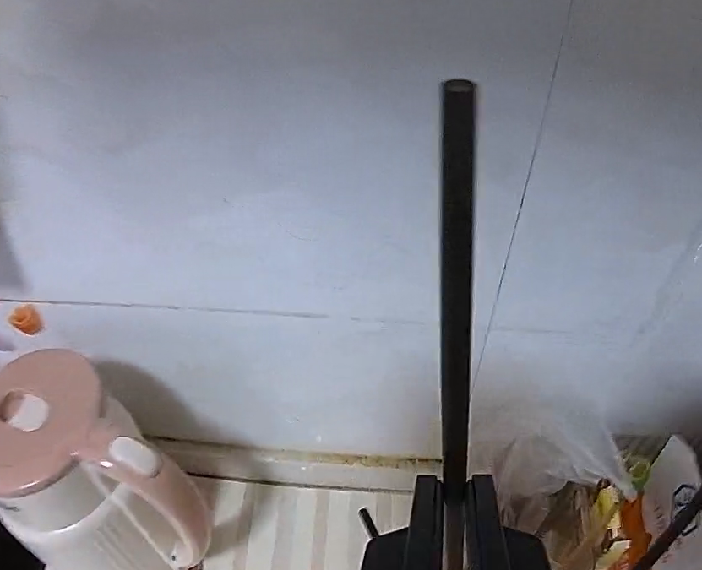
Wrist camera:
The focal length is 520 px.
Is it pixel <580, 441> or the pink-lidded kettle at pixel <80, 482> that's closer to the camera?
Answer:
The pink-lidded kettle at pixel <80, 482>.
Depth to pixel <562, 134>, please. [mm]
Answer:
276 mm.
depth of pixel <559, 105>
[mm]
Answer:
266 mm.
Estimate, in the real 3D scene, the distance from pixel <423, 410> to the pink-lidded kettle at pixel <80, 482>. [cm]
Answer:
28.7 cm.
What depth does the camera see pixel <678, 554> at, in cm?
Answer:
30.5 cm.
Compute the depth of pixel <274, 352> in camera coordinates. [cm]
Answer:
41.3 cm.
